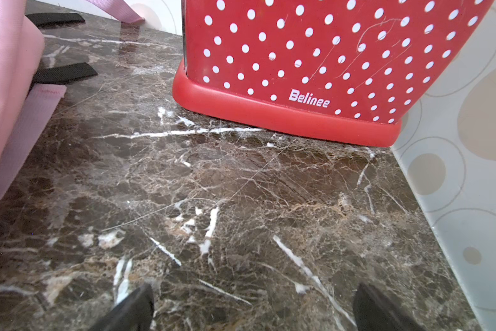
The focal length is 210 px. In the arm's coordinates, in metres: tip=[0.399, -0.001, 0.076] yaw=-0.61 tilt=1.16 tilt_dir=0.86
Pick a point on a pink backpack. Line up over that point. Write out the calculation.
Pink backpack: at (1, 115)
Where the gripper would land: (233, 319)
Error right in the image ≈ -0.155 m
Error up in the image ≈ 0.083 m
Image right, in the arm's axes = (cos(yaw), sin(yaw)) = (cos(-0.61), sin(-0.61)) = (0.820, -0.573)
Image up, in the arm's axes = (-sin(yaw), cos(yaw)) = (0.573, 0.820)
Move = error right × image right + error up × image up = -0.155 × (0.820, -0.573) + 0.083 × (0.573, 0.820) = (-0.080, 0.157) m
Target = tip + move = (0.399, -0.001) + (-0.080, 0.157) = (0.319, 0.156) m
Distance to move = √((-0.080)² + 0.157²) = 0.176 m
Lined up already (within 0.02 m)? 0.176 ≥ 0.02, so no
